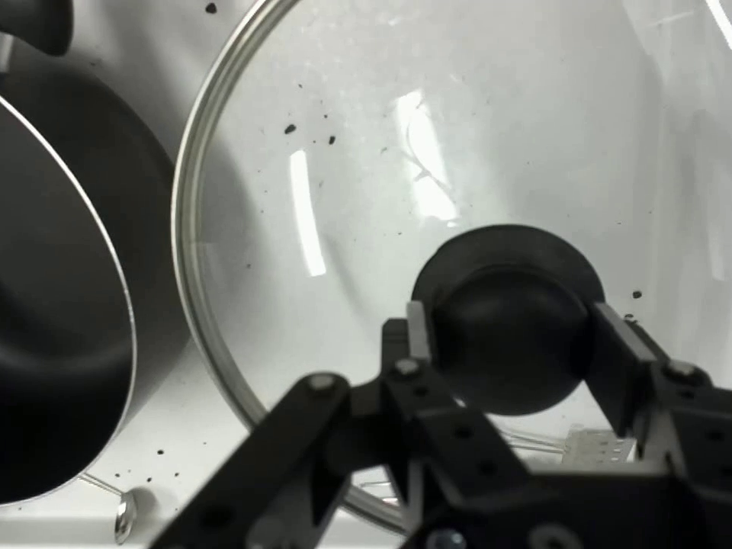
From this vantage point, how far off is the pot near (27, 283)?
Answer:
38.9 cm
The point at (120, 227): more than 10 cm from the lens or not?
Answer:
yes
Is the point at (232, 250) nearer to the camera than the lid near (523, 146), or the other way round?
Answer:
the lid near (523, 146)
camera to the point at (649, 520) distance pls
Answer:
8.3 cm
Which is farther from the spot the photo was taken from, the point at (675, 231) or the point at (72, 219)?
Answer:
the point at (72, 219)
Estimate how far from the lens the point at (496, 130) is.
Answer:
30.6 cm
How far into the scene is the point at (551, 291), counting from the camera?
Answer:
15.3 cm
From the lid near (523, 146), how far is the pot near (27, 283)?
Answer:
33.2 cm
